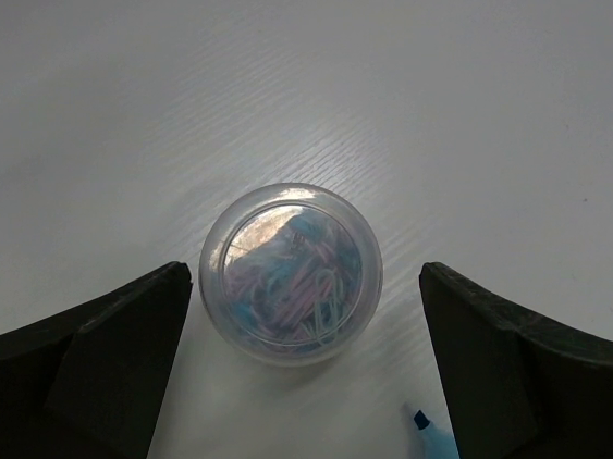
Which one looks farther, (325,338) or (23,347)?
(325,338)

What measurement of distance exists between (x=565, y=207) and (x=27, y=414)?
20.9 cm

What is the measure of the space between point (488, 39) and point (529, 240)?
10.1cm

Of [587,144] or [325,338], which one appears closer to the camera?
[325,338]

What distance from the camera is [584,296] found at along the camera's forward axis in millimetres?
186

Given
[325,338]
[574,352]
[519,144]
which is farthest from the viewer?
[519,144]

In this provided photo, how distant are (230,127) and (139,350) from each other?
0.11m

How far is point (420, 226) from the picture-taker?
0.19 m

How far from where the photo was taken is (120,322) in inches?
3.99

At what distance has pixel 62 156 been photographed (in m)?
0.18

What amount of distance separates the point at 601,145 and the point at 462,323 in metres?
0.15

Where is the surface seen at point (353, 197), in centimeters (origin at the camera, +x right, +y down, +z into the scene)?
(2.1, -1.4, 18.8)

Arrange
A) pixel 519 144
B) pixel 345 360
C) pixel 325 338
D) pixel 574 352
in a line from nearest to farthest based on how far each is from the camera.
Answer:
1. pixel 574 352
2. pixel 325 338
3. pixel 345 360
4. pixel 519 144

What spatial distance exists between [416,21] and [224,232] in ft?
0.49

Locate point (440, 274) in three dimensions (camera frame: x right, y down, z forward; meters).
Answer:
(0.041, 0.014, 0.128)

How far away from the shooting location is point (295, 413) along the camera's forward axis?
0.17 m

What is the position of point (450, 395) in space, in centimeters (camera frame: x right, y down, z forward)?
(4.1, 4.7, 11.9)

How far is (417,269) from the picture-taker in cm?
18.4

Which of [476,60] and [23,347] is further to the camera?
[476,60]

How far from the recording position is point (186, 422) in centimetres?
16.9

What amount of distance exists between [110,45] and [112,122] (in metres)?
0.04

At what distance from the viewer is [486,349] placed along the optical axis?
0.304 feet

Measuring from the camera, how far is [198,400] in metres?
0.17
